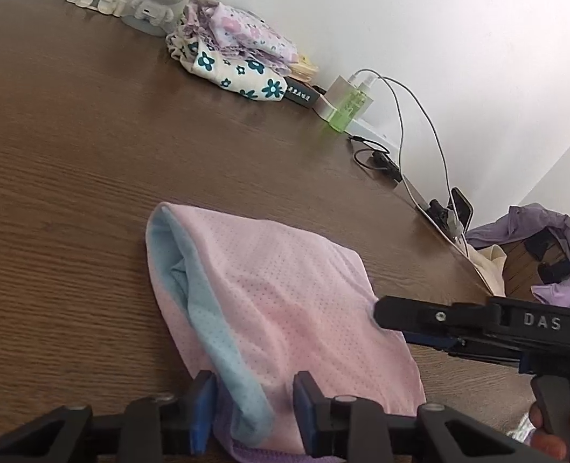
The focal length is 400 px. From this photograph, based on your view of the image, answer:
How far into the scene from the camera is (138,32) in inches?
21.60

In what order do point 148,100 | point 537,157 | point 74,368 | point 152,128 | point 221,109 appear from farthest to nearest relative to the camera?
point 537,157 → point 221,109 → point 148,100 → point 152,128 → point 74,368

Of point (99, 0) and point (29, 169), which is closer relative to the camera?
point (29, 169)

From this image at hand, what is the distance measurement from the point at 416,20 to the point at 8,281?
0.89 meters

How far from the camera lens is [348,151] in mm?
660

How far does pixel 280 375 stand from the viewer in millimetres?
155

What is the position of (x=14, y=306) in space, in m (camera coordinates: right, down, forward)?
(-0.112, 0.028, 0.137)

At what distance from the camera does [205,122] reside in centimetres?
39.5

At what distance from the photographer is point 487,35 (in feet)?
2.68

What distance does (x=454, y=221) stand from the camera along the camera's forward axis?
631 mm

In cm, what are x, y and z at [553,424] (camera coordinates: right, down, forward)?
(16.1, 10.5, 17.7)

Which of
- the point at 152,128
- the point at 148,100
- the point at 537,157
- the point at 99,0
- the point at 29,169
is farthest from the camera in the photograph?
the point at 537,157

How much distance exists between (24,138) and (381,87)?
2.603 feet

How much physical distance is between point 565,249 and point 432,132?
46.4 cm

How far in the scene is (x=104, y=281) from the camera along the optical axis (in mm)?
178

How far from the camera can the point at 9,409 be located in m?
0.11

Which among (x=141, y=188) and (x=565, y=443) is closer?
(x=565, y=443)

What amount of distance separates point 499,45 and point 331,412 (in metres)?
1.06

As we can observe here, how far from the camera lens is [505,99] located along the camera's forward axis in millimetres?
965

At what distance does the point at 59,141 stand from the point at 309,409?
232 millimetres

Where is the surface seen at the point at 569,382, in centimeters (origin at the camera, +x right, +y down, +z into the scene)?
(17.2, 8.1, 18.2)

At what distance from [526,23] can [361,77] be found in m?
0.53

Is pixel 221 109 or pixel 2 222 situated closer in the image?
pixel 2 222
